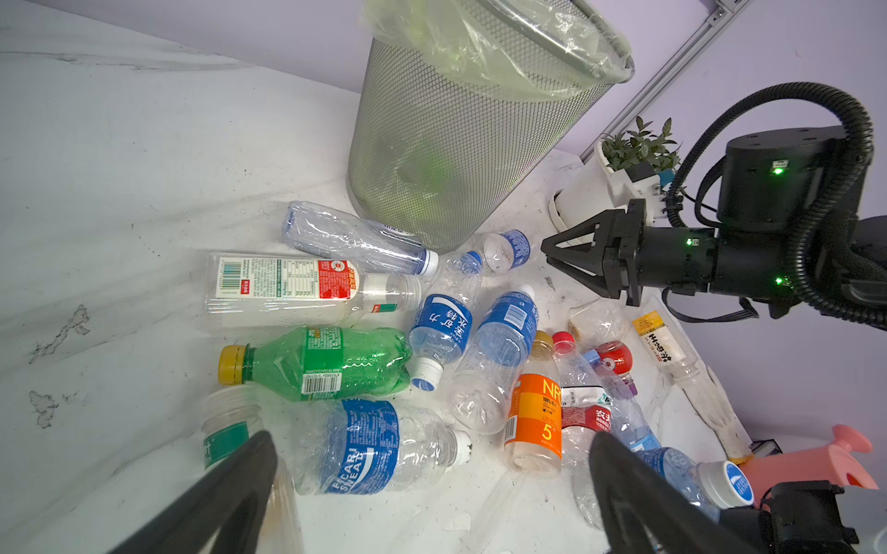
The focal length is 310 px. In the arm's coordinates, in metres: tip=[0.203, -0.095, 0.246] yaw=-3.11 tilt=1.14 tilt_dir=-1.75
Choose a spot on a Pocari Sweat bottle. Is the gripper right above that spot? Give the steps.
Pocari Sweat bottle: pixel (441, 328)
Spot straight below the gripper: (327, 490)
Gap right in the image ≈ 0.090 m
Gap up in the image ≈ 0.135 m
Image right, in the arm's axes = (cos(yaw), sin(yaw)) = (cos(-3.11), sin(-3.11)) = (-1.000, -0.032)
Image up, in the arm's axes = (-sin(yaw), cos(yaw)) = (0.032, -1.000)
Move = gap right * image right + gap up * image up = 0.090 * (-1.000, -0.032) + 0.135 * (0.032, -1.000) = (-0.086, -0.138) m
Target = tip + move = (0.203, -0.095) + (-0.086, -0.138) = (0.117, -0.233) m
Distance to move = sqrt((-0.086)^2 + (-0.138)^2) = 0.163 m
Lined up (within 0.02 m)? 0.163 >= 0.02, so no
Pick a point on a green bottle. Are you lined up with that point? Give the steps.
Green bottle: pixel (321, 362)
Spot straight below the gripper: (327, 490)
Gap right in the image ≈ -0.022 m
Gap up in the image ≈ 0.084 m
Image right, in the arm's axes = (cos(yaw), sin(yaw)) = (cos(-3.11), sin(-3.11)) = (-1.000, -0.032)
Image up, in the arm's axes = (-sin(yaw), cos(yaw)) = (0.032, -1.000)
Move = gap right * image right + gap up * image up = -0.022 * (-1.000, -0.032) + 0.084 * (0.032, -1.000) = (0.025, -0.083) m
Target = tip + move = (0.203, -0.095) + (0.025, -0.083) = (0.228, -0.178) m
Distance to move = sqrt(0.025^2 + (-0.083)^2) = 0.087 m
Lined up (within 0.02 m)? 0.087 >= 0.02, so no
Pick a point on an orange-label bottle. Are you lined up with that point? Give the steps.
Orange-label bottle: pixel (534, 414)
Spot straight below the gripper: (327, 490)
Gap right in the image ≈ 0.184 m
Gap up in the image ≈ 0.060 m
Image right, in the arm's axes = (cos(yaw), sin(yaw)) = (cos(-3.11), sin(-3.11)) = (-1.000, -0.032)
Image up, in the arm's axes = (-sin(yaw), cos(yaw)) = (0.032, -1.000)
Move = gap right * image right + gap up * image up = 0.184 * (-1.000, -0.032) + 0.060 * (0.032, -1.000) = (-0.182, -0.066) m
Target = tip + move = (0.203, -0.095) + (-0.182, -0.066) = (0.021, -0.161) m
Distance to move = sqrt((-0.182)^2 + (-0.066)^2) = 0.194 m
Lined up (within 0.02 m)? 0.194 >= 0.02, so no
